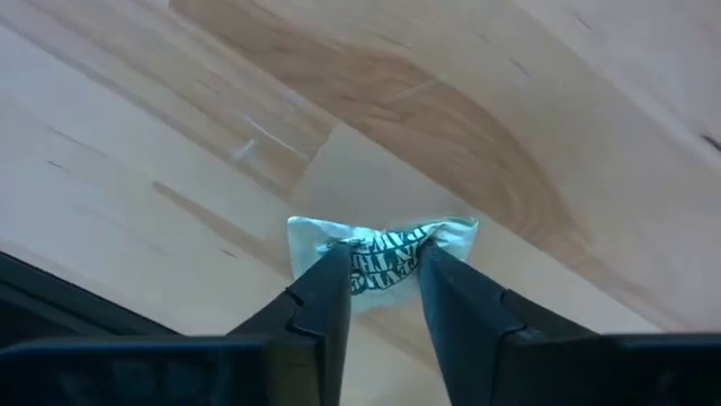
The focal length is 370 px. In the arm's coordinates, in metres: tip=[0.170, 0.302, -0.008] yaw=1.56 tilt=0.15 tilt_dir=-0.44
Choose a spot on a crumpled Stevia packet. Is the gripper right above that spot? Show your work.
Crumpled Stevia packet: pixel (383, 244)
Spot straight below the gripper: (394, 264)
Offset right in the picture ≈ -0.004 m
Offset up in the picture ≈ 0.007 m
Picture right, in the arm's axes = (cos(yaw), sin(yaw)) = (cos(1.56), sin(1.56)) = (0.011, 1.000)
Picture up, in the arm's axes = (-sin(yaw), cos(yaw)) = (-1.000, 0.011)
Move = offset right · picture right + offset up · picture up = -0.004 · (0.011, 1.000) + 0.007 · (-1.000, 0.011) = (-0.007, -0.004) m
New position = tip + move = (0.170, 0.302) + (-0.007, -0.004) = (0.163, 0.298) m
Length of the move = √((-0.007)² + (-0.004)²) = 0.008 m
Lined up (within 0.02 m)? 0.008 < 0.02, so yes
